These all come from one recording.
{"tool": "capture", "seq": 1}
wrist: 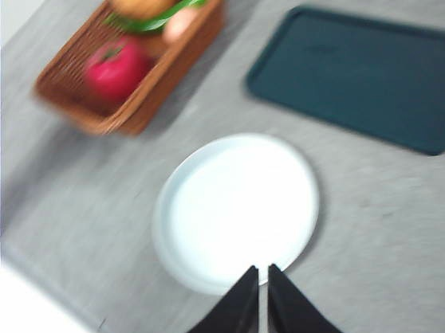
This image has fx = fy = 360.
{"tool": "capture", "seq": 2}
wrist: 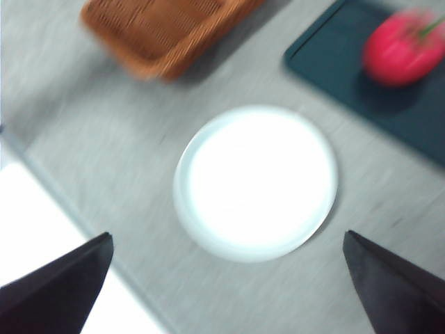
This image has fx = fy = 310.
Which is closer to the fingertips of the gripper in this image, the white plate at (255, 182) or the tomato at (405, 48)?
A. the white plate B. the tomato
A. the white plate
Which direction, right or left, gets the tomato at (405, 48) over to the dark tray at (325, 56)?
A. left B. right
A. left
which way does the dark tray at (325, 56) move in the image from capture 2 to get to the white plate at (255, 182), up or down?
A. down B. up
A. down
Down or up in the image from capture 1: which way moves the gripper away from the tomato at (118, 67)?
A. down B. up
A. down
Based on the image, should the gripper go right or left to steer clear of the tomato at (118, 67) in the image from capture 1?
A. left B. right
B. right
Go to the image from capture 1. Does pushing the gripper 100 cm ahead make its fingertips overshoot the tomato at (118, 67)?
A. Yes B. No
A. Yes
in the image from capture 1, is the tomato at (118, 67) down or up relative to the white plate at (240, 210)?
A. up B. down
A. up
